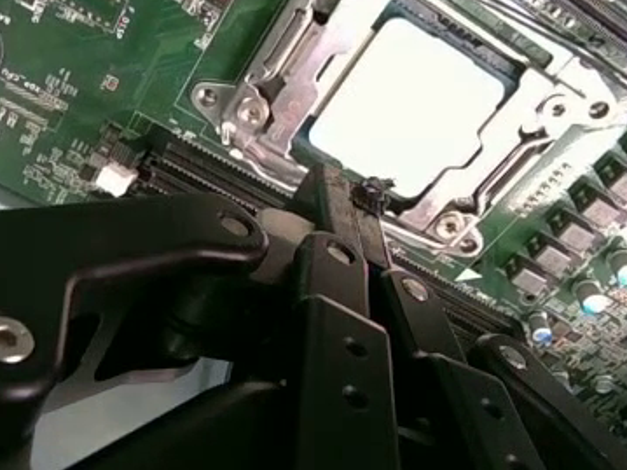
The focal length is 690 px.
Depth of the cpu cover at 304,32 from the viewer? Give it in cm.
17.9
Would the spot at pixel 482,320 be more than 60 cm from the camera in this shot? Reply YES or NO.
NO
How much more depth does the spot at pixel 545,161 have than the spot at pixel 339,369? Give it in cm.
11.8
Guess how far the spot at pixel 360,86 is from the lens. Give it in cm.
18.5
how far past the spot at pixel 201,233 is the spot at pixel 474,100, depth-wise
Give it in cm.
8.1
